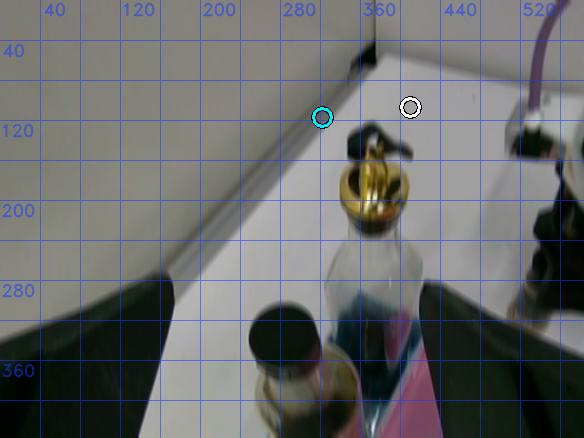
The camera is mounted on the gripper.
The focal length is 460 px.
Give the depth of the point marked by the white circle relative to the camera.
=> 67.6 cm
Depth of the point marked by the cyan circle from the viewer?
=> 70.0 cm
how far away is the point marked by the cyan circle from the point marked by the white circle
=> 13.2 cm
